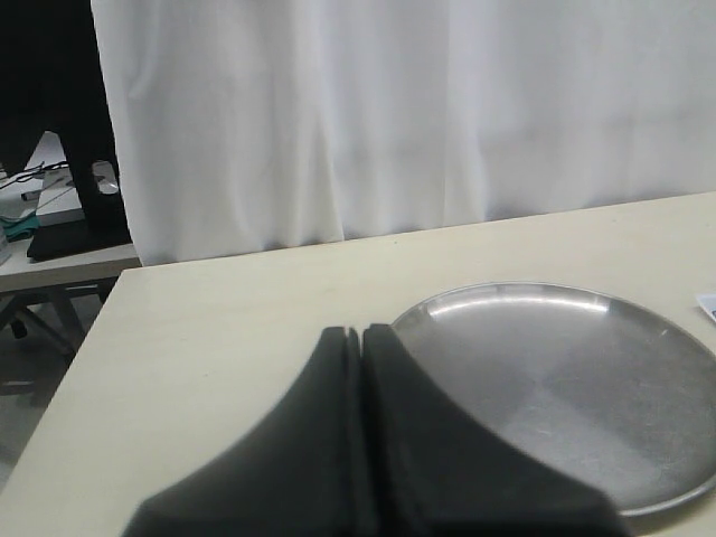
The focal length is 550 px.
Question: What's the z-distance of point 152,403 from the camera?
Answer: About 444 mm.

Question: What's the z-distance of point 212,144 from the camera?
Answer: About 620 mm.

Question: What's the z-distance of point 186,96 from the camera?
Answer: About 592 mm.

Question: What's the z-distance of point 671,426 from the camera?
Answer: About 371 mm.

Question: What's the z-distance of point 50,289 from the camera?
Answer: About 821 mm.

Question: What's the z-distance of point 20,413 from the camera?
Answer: About 1336 mm.

